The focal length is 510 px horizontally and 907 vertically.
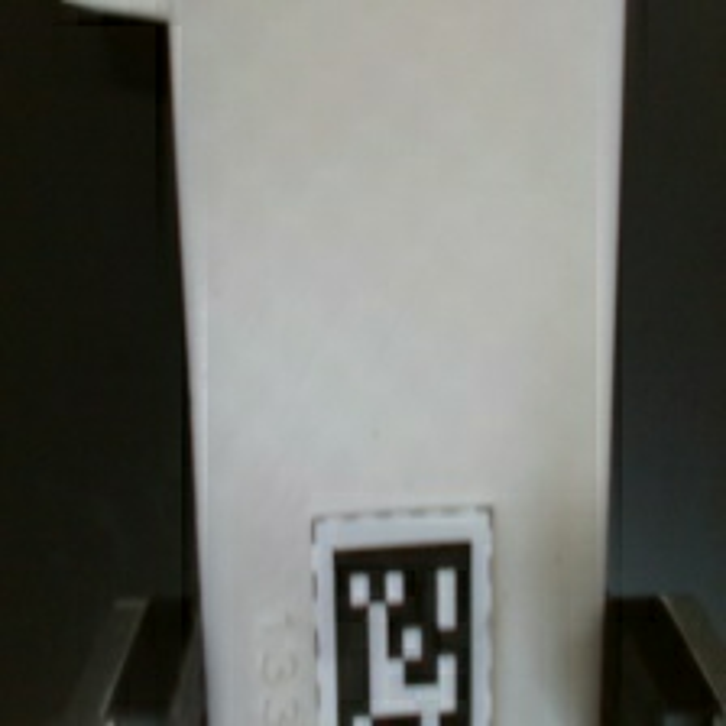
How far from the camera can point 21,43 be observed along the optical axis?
197mm

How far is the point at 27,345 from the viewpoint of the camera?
212mm

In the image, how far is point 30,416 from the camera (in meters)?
0.216
